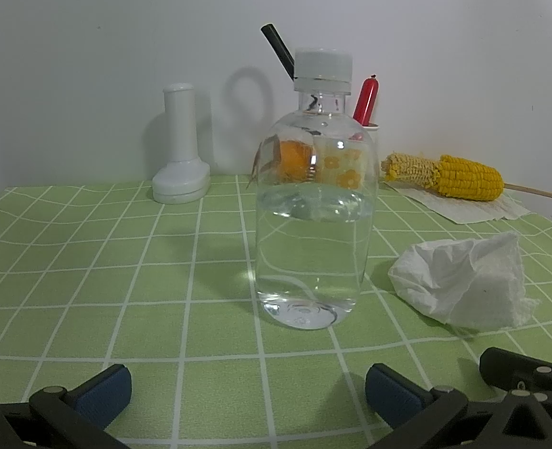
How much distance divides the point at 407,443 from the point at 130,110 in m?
0.417

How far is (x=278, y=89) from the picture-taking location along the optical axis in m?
0.396

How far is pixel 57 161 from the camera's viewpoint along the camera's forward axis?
0.390 metres

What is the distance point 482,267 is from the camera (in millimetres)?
180

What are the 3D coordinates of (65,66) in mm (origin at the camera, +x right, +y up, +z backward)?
(-242, 198, -343)

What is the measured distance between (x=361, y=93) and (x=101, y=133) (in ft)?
0.991

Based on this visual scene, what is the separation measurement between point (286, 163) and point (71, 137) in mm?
350

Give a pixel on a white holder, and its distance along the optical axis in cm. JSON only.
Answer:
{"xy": [182, 152], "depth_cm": 36.5}

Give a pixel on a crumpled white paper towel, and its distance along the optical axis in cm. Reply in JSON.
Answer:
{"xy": [464, 283], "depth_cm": 18.0}

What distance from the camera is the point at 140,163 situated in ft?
1.349

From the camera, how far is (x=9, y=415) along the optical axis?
0.065 metres

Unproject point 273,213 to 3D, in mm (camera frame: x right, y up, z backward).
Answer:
(-1, 5, -167)

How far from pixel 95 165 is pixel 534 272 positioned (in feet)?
1.606

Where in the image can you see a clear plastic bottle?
(314, 219)

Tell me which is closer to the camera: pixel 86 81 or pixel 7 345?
pixel 7 345

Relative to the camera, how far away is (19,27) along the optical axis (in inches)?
12.06

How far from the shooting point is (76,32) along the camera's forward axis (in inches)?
12.92

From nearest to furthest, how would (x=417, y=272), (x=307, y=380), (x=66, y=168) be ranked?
(x=307, y=380) < (x=417, y=272) < (x=66, y=168)

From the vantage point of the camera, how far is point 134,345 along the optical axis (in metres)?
0.174

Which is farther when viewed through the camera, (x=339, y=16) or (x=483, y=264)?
(x=339, y=16)
